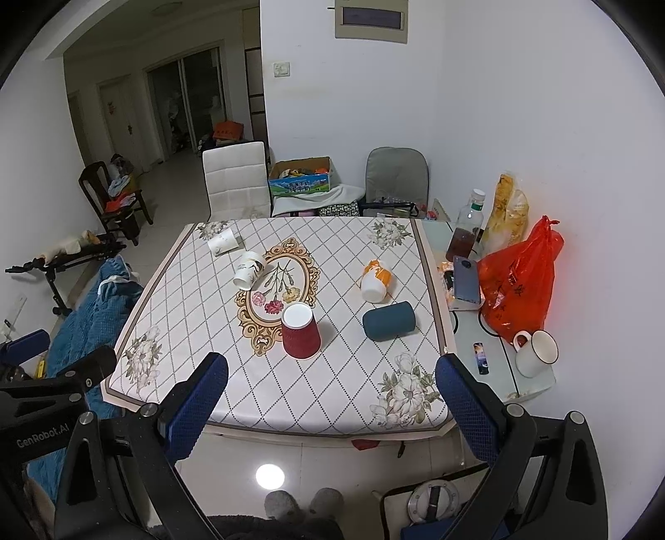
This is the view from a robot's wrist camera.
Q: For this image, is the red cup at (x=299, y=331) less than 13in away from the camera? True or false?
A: false
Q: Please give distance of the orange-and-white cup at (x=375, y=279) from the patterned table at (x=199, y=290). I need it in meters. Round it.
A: ~0.49m
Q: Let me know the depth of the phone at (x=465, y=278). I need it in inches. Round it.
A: ~24in
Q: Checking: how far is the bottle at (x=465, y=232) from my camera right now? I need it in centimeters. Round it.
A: ~68cm
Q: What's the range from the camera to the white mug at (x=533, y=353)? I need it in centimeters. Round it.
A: ~43cm
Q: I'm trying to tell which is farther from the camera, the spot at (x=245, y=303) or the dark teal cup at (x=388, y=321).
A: the spot at (x=245, y=303)
